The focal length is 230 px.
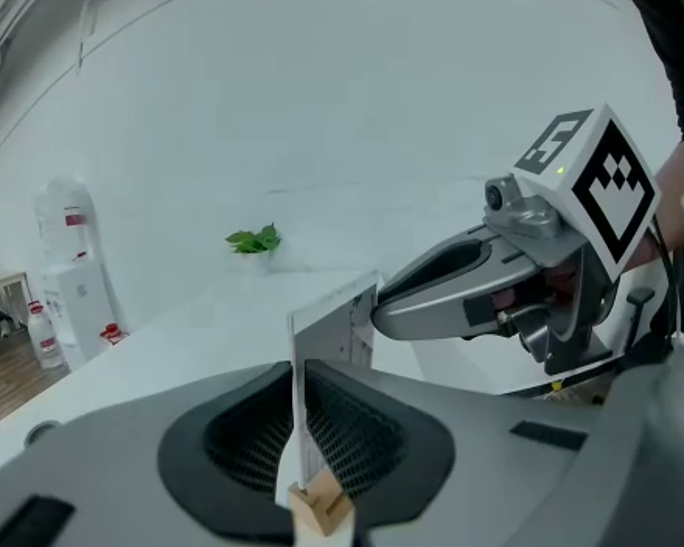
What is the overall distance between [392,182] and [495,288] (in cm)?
73.1

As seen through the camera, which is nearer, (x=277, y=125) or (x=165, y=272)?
(x=277, y=125)

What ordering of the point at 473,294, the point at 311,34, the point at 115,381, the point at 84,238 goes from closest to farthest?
the point at 473,294, the point at 115,381, the point at 311,34, the point at 84,238

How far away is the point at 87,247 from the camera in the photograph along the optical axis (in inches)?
30.75

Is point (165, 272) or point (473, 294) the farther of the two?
point (165, 272)

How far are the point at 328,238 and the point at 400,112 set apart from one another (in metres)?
0.506

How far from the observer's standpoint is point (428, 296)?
14.7cm

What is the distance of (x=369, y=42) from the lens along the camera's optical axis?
61.4 cm

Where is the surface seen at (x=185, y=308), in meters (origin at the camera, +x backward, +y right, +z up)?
(-0.536, -0.409, -0.103)

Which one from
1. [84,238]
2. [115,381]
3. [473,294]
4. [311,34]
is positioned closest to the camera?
[473,294]

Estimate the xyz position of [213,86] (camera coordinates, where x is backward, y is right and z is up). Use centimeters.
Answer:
(-63.4, -45.4, 71.0)

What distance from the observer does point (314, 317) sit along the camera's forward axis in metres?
0.124

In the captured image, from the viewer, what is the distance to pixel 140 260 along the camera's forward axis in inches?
33.09

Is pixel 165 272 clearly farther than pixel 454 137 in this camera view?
Yes

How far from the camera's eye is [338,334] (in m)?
0.138

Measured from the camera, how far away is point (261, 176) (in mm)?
756

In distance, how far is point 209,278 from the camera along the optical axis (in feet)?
2.853

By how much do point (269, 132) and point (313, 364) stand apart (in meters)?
0.837

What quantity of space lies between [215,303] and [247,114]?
2.201 ft

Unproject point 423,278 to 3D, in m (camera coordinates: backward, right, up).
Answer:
(-0.196, 0.067, -0.005)

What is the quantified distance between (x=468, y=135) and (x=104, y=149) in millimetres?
1570

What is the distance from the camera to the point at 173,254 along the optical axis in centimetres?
83.5

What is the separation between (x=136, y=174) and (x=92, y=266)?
1.839 feet
